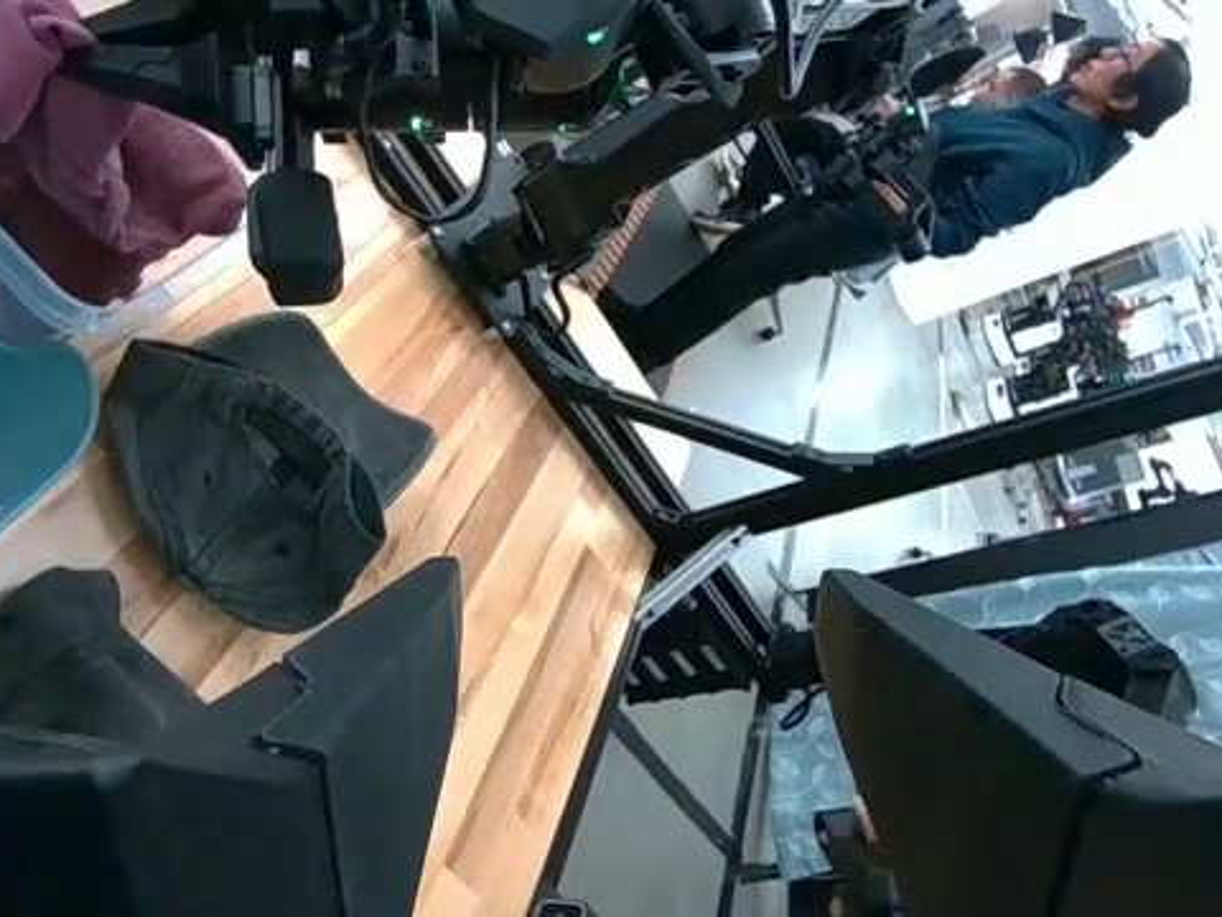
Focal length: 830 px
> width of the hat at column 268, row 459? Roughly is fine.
Probably around 180mm.
